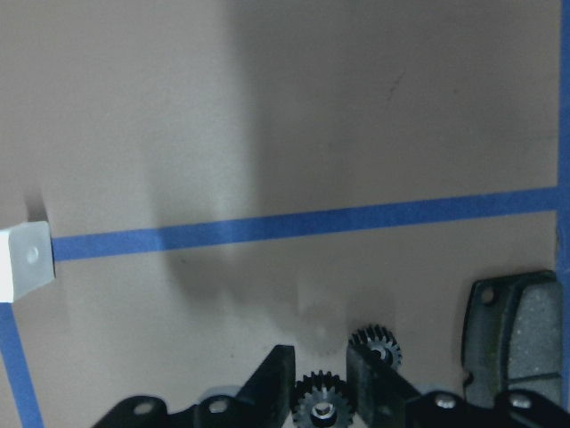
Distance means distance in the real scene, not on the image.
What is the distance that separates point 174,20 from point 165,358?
0.138m

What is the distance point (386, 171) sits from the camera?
0.166 m

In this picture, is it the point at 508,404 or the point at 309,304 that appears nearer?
the point at 508,404

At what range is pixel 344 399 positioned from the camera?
0.141 metres

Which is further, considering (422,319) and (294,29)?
(422,319)

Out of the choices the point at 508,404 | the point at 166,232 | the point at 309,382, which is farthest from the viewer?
the point at 166,232

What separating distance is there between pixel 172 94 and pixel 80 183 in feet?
0.166

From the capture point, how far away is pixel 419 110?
0.161 meters

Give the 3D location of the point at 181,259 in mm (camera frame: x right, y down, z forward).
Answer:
(-45, 19, 171)

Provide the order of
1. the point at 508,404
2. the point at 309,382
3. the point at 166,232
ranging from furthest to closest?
the point at 166,232
the point at 309,382
the point at 508,404

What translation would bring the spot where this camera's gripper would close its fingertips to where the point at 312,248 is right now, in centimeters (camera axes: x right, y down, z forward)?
(-0.2, -4.4, 1.2)

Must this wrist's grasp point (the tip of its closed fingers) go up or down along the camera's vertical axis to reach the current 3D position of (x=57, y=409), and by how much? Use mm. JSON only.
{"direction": "down", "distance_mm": 30}

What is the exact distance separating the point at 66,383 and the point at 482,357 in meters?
0.183

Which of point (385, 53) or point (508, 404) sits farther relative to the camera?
point (385, 53)

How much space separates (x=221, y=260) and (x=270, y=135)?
0.182ft

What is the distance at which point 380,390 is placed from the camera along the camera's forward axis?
0.121 meters

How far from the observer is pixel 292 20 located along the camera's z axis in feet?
0.499

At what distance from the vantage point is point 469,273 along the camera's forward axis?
6.98 inches

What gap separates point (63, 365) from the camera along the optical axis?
0.179 meters

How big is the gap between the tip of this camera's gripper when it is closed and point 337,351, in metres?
0.025

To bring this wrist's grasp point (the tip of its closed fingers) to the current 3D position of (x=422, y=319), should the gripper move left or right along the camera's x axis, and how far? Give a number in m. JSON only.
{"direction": "right", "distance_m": 0.047}

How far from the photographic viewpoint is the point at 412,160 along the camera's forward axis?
16.6 cm

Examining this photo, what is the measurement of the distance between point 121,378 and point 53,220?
75mm

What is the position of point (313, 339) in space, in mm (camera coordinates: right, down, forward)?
(11, 55, 181)

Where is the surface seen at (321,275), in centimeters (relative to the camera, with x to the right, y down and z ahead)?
(1.4, 2.7, 17.5)

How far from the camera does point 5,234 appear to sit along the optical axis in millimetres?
145

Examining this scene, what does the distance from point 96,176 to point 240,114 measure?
62 mm
